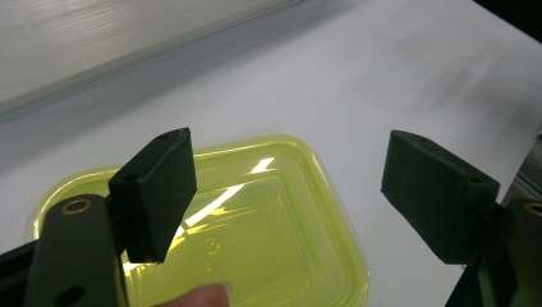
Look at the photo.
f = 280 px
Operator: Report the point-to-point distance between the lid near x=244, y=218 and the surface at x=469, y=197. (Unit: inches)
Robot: Approximately 5.8 inches
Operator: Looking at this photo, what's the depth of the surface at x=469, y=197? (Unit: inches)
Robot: Approximately 2.8 inches
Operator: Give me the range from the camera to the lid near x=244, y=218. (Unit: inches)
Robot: Approximately 7.7 inches
